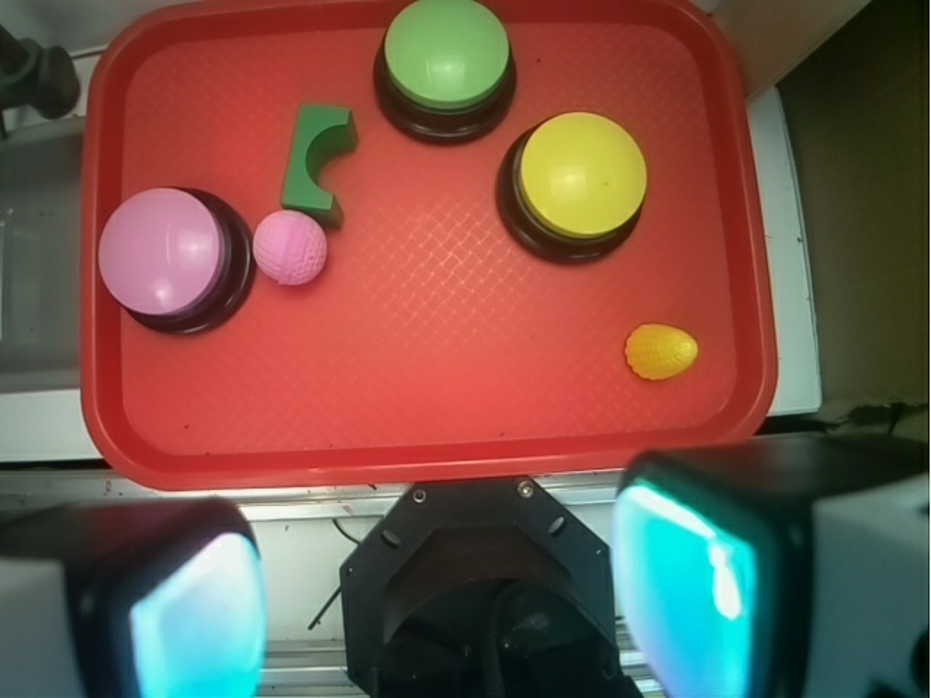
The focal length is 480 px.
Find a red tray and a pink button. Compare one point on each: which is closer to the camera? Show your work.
Red tray: at (438, 422), depth ~ 28.4 cm
Pink button: at (165, 252), depth ~ 25.1 cm
Comparison: 25.1 < 28.4
Closer: pink button
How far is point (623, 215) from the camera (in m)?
0.253
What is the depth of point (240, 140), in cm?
29.2
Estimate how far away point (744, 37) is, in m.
0.278
